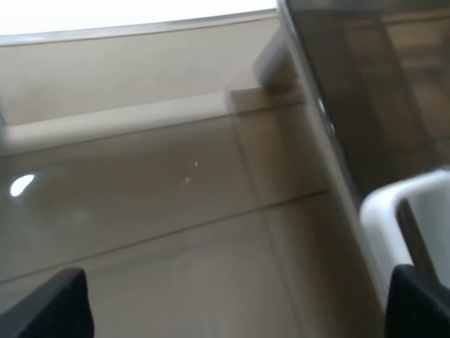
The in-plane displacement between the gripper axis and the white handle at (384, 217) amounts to 53 mm right and 2 mm up.
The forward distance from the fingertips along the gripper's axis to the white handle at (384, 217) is 30 mm.
